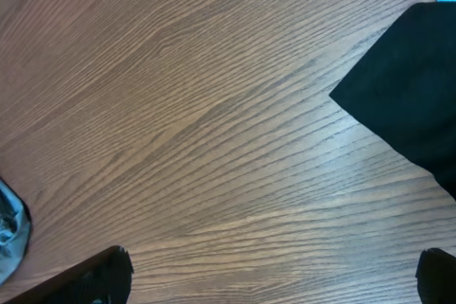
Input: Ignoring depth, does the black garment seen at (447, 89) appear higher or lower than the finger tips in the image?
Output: higher
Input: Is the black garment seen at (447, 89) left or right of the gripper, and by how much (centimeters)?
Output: 12.5 centimeters right
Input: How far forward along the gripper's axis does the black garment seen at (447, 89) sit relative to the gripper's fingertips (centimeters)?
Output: 14.8 centimeters
